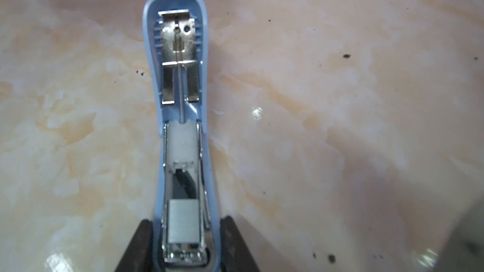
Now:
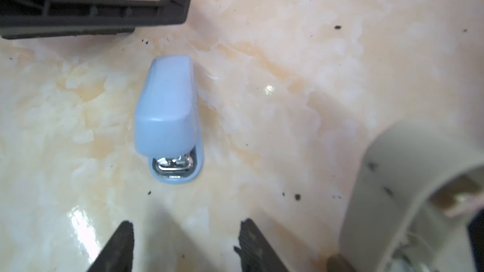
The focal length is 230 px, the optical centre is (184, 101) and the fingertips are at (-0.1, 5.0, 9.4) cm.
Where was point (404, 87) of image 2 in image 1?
[429, 119]
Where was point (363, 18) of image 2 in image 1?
[371, 46]
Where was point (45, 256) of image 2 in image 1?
out of view
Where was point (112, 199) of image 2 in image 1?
[102, 271]
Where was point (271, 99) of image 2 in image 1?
[285, 136]
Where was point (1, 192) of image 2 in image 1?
out of view
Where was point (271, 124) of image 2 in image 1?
[289, 166]
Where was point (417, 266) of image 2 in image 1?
out of view
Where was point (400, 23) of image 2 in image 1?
[409, 51]
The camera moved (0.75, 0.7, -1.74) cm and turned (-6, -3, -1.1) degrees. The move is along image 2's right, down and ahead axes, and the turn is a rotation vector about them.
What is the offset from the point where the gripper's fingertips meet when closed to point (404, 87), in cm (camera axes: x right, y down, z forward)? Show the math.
Match in image 1: (429, 119)
Lens distortion: small
With the camera's turn undone = (429, 119) rotated by (6, 3, 1.1) degrees = (455, 100)
Shift in x = 455 - 404 = 51 px
Pixels from centre = 455 - 184 = 271 px
Depth = (focal length · move right - pixels from centre · move ahead) / shift = (230 · 0.75 - 271 · (-1.74)) / 51 = (172.5 - (-471.54)) / 51 = 644.04 / 51 = 12.6 cm
Right of the camera = (x - centre x) · depth / focal length = (404 - 184) · 12.6 / 230 = 12.1 cm
Down from the camera = (y - centre y) · depth / focal length = (87 - 101) · 12.6 / 230 = -0.8 cm
From the fingertips = (right, down, depth) - fingertips = (12.1, -0.8, 12.6) - (-0.1, 5.0, 9.4) = (12.2, -5.8, 3.2) cm
Between the fingers? no
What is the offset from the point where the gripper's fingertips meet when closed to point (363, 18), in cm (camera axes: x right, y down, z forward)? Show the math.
Match in image 1: (371, 46)
Lens distortion: small
With the camera's turn undone = (371, 46) rotated by (6, 3, 1.1) degrees = (400, 21)
Shift in x = 400 - 363 = 37 px
Pixels from centre = 400 - 184 = 216 px
Depth = (focal length · move right - pixels from centre · move ahead) / shift = (230 · 0.75 - 216 · (-1.74)) / 37 = (172.5 - (-375.84)) / 37 = 548.34 / 37 = 14.8 cm
Right of the camera ≈ 11.6 cm
Down from the camera ≈ -5.0 cm
From the fingertips = (right, down, depth) - fingertips = (11.6, -5.0, 14.8) - (-0.1, 5.0, 9.4) = (11.7, -10.0, 5.4) cm
Between the fingers? no
